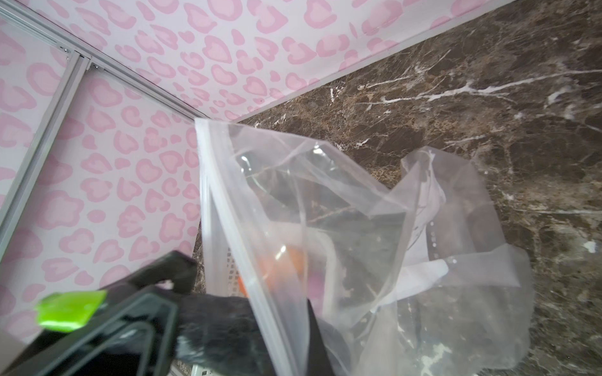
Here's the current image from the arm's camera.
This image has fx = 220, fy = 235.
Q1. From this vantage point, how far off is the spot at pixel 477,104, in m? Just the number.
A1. 0.327

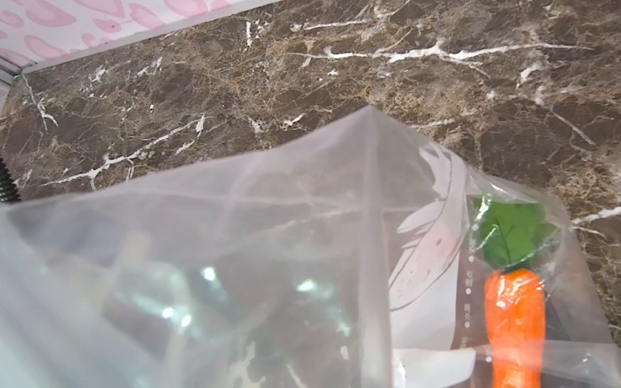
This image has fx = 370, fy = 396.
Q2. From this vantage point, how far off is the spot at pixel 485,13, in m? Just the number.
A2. 0.359

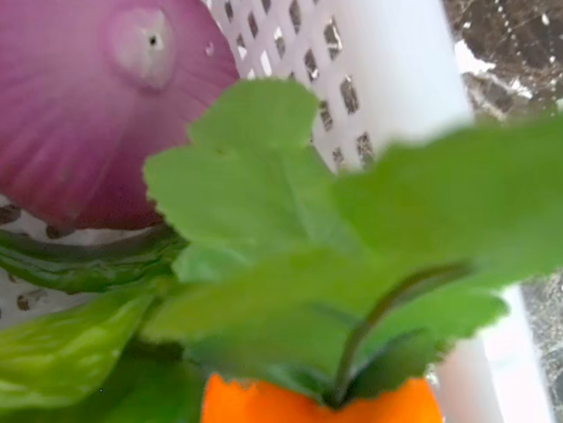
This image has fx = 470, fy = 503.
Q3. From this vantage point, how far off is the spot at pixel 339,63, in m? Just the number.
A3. 0.091

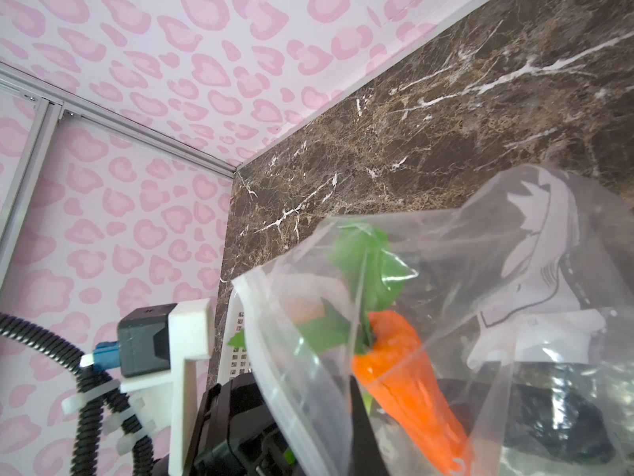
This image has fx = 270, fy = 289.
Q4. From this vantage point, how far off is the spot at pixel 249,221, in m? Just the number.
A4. 0.699

